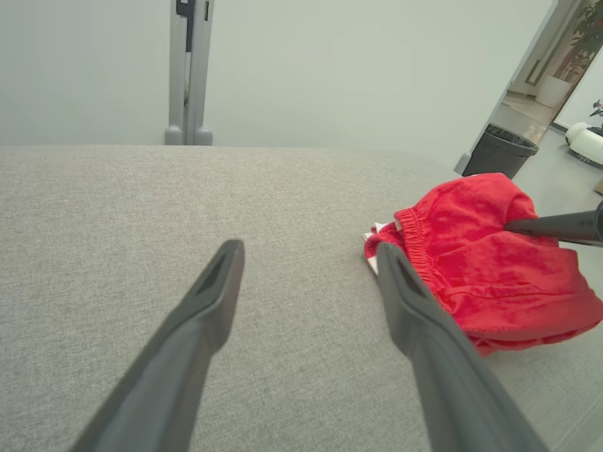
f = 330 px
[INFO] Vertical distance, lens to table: 8 in.
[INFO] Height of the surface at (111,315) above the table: 0 in.
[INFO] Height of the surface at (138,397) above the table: 6 in.
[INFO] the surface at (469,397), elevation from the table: 6 in.
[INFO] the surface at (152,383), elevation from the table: 6 in.
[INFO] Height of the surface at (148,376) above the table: 6 in.
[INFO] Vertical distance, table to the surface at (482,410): 6 in.
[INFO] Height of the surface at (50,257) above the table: 0 in.
